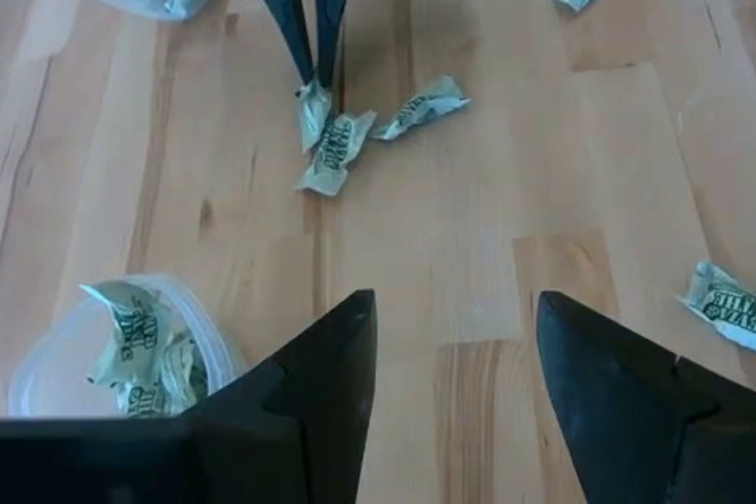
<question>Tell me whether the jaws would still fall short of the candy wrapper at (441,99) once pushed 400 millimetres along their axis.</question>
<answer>No</answer>
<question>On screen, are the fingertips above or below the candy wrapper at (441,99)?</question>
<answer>Below</answer>
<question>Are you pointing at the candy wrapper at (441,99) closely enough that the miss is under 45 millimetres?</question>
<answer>Yes</answer>
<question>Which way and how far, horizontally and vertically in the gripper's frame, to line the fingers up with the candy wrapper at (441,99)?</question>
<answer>Right 5 millimetres, up 23 millimetres</answer>
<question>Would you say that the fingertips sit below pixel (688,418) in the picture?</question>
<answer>No</answer>
